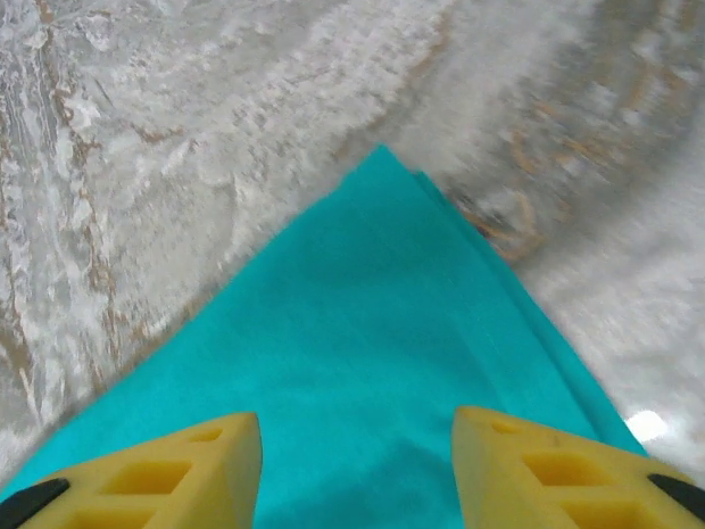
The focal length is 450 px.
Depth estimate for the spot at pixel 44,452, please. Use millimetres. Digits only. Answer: 164
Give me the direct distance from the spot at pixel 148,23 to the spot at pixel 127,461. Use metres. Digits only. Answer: 0.141
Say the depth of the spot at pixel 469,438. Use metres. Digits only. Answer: 0.083
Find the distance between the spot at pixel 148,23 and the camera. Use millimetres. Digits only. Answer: 148
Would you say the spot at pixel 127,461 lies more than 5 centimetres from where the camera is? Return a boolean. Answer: True
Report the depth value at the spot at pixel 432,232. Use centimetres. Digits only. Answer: 13.3
